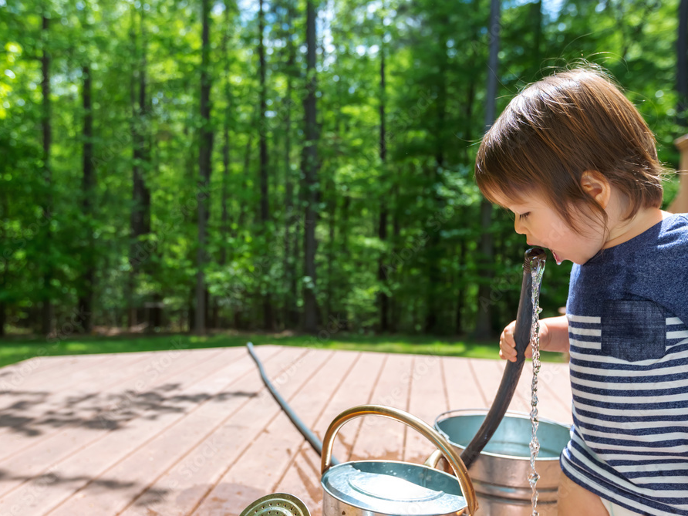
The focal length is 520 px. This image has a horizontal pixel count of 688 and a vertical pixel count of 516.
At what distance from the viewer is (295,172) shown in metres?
9.49

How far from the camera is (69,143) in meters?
12.2

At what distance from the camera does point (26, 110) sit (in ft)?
28.7

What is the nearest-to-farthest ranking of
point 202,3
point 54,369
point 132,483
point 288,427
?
point 132,483 < point 288,427 < point 54,369 < point 202,3

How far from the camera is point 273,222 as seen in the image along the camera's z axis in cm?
1054

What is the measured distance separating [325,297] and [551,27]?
23.3ft

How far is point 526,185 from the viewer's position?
94 cm

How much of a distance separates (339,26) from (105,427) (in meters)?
10.3

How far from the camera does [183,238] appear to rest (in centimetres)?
1100

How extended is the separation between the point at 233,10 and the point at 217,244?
4.91 m

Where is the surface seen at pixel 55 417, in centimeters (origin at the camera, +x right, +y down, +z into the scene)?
(-134, 74, 238)

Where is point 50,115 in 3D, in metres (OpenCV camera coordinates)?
(-5.67, -2.76, 9.93)

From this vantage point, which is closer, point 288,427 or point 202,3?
point 288,427

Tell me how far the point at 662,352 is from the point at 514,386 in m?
0.26

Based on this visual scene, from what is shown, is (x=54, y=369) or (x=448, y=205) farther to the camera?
(x=448, y=205)

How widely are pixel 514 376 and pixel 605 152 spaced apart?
450 mm

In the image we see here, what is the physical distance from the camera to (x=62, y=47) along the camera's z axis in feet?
28.3

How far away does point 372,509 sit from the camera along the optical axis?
0.83 meters

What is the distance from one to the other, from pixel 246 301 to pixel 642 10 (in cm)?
1025

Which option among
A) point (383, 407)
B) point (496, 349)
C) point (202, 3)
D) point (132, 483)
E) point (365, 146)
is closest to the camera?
point (383, 407)

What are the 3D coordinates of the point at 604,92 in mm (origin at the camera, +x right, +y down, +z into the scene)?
(471, -299, 941)

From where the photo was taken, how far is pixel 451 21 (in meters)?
10.1

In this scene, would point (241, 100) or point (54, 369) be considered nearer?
point (54, 369)
